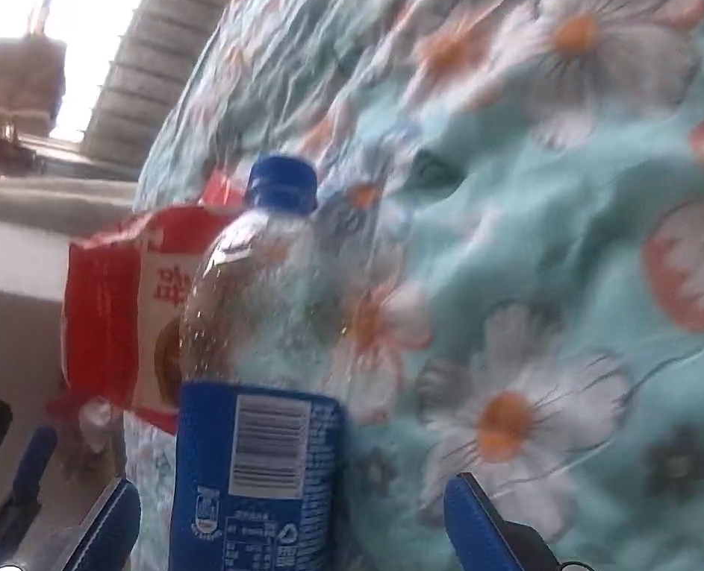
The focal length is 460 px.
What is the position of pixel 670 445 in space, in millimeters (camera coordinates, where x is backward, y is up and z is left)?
(-79, -30, -71)

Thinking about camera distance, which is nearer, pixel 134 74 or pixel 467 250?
pixel 467 250

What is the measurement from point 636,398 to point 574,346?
20mm

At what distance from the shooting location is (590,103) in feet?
0.354

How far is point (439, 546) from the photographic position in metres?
0.120

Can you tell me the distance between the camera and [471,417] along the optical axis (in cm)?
12.4

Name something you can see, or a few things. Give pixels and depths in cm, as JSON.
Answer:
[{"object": "empty cola bottle", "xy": [260, 428], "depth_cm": 14.4}]

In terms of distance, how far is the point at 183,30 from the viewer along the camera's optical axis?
74.87 inches

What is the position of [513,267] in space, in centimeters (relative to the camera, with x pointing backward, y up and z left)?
(-12.2, 0.6, -4.4)

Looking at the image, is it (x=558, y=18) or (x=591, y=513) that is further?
(x=558, y=18)

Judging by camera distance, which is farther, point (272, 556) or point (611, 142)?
point (272, 556)

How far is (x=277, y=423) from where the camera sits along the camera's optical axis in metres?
0.146

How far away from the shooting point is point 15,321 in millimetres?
1113

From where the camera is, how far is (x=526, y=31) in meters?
0.127

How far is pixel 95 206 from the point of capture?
136.9 centimetres

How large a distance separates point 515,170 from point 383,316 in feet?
0.222

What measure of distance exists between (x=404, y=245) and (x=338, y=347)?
48 millimetres

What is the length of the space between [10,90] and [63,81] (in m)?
0.236
